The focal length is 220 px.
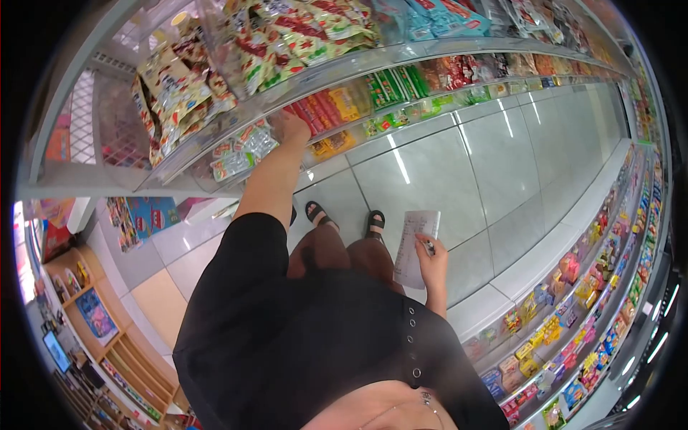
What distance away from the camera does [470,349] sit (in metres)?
1.082

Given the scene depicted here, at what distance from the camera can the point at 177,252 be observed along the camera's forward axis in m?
1.136

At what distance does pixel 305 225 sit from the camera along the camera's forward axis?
1.190 meters

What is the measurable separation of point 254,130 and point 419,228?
1.653 feet

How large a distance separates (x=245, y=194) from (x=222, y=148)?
40.9 centimetres

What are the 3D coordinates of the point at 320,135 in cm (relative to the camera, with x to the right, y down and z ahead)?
(-8.7, -24.2, 59.3)

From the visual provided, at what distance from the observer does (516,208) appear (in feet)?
4.239

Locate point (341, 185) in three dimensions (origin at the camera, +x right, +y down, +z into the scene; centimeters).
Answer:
(-5.5, -19.3, 124.1)

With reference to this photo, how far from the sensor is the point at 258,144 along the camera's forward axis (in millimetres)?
552

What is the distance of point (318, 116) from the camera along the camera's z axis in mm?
577

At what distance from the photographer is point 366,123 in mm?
836

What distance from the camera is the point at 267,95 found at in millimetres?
279

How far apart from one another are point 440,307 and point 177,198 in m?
0.736

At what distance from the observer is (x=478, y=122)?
1216mm

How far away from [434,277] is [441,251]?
2.32 inches

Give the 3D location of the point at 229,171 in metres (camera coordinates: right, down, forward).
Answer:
(-0.363, -0.144, 0.578)

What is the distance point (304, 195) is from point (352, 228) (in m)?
0.332
